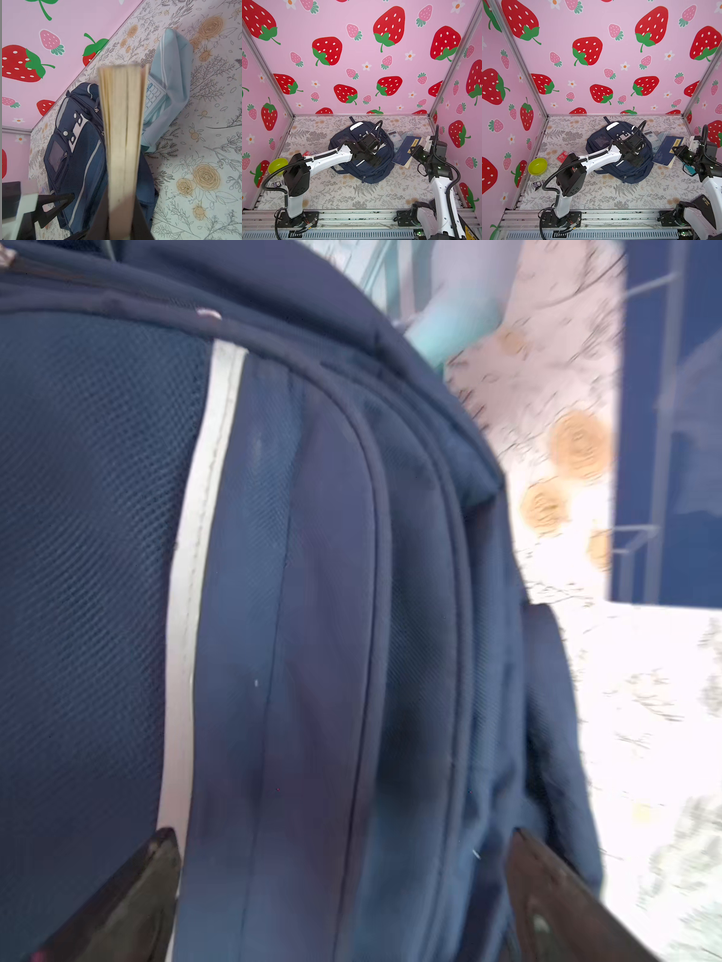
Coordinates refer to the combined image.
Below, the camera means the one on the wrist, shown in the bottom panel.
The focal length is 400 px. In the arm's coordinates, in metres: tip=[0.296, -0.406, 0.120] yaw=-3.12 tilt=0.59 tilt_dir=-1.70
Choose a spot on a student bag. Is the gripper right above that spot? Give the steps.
Student bag: at (34, 553)
Where the gripper would land: (337, 831)
Gap right in the image ~ -0.087 m
Gap up in the image ~ 0.072 m
Image right, in the arm's axes = (cos(yaw), sin(yaw)) = (cos(-3.12), sin(-3.12)) = (-1.000, -0.022)
Image up, in the arm's axes = (-sin(yaw), cos(yaw)) = (0.022, -1.000)
Move = gap right * image right + gap up * image up = -0.087 * (-1.000, -0.022) + 0.072 * (0.022, -1.000) = (0.089, -0.070) m
Target = tip + move = (0.296, -0.406) + (0.089, -0.070) = (0.385, -0.476) m
Length of the move = sqrt(0.089**2 + (-0.070)**2) = 0.113 m
Lined up (within 0.02 m)? 0.113 >= 0.02, so no
